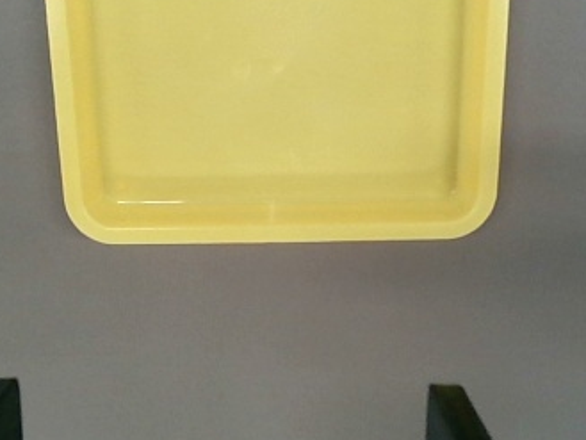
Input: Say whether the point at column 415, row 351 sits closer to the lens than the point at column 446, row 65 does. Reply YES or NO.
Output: NO.
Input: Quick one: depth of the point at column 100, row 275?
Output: 22.8 inches.
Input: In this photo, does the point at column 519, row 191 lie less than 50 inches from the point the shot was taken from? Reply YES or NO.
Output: YES.
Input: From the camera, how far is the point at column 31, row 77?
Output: 20.5 inches.
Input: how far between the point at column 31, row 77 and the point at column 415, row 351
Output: 15.4 inches.
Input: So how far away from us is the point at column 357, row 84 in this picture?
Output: 20.9 inches.
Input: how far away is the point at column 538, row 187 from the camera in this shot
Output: 22.1 inches.
